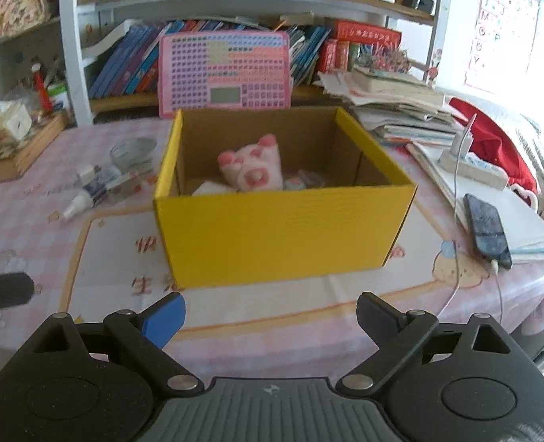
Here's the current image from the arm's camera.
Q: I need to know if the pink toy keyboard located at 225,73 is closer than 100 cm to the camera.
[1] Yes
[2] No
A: 1
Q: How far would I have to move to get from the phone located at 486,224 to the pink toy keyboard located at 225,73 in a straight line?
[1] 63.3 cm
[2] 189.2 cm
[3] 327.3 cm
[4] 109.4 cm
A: 1
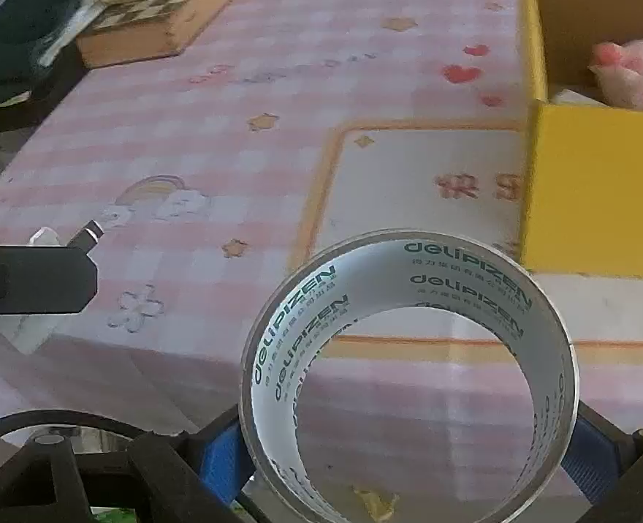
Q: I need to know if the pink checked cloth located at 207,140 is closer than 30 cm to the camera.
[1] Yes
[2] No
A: 2
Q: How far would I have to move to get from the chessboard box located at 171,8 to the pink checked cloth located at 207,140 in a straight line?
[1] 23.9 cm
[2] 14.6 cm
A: 1
